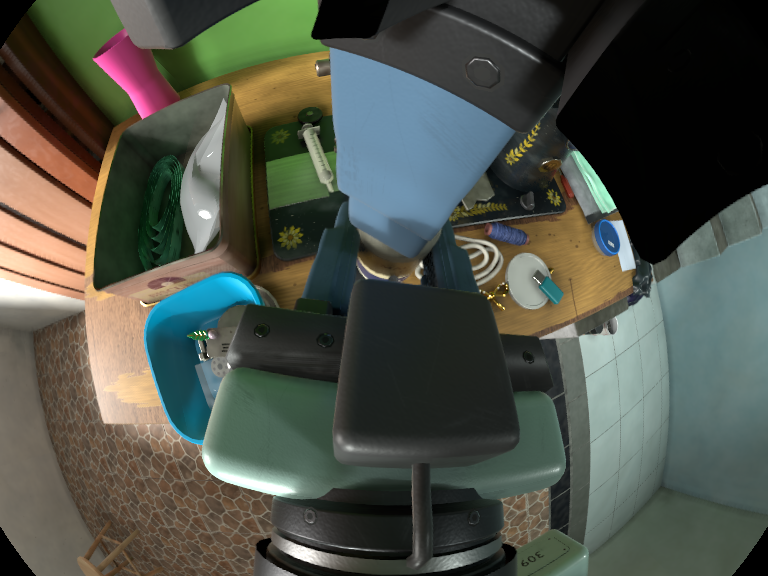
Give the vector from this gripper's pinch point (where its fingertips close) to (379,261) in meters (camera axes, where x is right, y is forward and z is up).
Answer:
(-0.007, -0.026, -0.022)

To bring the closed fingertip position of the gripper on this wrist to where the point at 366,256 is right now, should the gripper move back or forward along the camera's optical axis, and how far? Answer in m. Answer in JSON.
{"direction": "back", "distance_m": 0.020}

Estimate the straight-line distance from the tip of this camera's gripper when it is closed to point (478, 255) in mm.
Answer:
156

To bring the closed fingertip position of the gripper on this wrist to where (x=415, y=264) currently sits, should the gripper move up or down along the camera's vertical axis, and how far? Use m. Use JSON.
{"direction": "down", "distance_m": 0.023}

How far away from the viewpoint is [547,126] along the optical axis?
204 mm

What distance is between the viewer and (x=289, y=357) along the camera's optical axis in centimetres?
6.4

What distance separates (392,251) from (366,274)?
5.3 cm

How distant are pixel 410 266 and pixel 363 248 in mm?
25

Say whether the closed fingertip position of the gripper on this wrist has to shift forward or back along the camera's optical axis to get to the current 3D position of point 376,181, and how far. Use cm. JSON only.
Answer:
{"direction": "back", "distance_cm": 9.8}

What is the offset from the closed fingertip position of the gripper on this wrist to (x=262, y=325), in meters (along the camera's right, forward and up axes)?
(-0.038, -0.086, -0.045)

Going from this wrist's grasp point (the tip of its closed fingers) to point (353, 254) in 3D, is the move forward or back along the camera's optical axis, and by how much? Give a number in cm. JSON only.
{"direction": "back", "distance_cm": 4.3}

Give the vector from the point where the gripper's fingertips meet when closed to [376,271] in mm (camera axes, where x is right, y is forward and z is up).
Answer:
(-9, -8, -26)

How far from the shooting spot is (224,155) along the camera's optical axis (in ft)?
0.602

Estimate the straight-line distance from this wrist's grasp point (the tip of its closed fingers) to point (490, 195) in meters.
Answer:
0.165

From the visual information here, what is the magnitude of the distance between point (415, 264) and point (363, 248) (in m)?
0.027

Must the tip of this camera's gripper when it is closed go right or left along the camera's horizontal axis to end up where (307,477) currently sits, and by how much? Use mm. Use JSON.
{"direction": "left", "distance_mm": 21}

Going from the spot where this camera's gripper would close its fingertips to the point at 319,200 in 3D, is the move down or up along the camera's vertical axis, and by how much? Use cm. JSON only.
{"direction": "up", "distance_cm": 5.5}

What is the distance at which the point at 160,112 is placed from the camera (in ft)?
0.602

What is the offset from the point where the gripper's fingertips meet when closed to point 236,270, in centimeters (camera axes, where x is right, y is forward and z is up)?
(-13.6, 6.2, -1.9)

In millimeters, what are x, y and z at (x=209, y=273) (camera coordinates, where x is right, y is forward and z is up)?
(-151, 203, 13)
